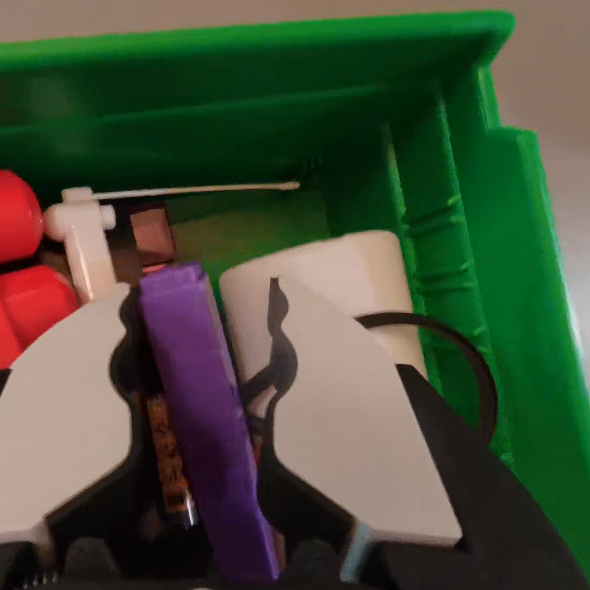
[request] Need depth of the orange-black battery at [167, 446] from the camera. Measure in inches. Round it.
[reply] 5 inches
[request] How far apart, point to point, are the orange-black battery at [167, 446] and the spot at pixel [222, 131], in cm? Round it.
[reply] 11 centimeters
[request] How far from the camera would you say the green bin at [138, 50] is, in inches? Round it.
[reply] 4 inches
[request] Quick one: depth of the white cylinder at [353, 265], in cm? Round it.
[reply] 15 centimeters
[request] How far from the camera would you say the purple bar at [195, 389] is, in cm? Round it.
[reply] 12 centimeters
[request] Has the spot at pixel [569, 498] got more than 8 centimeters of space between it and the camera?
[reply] yes
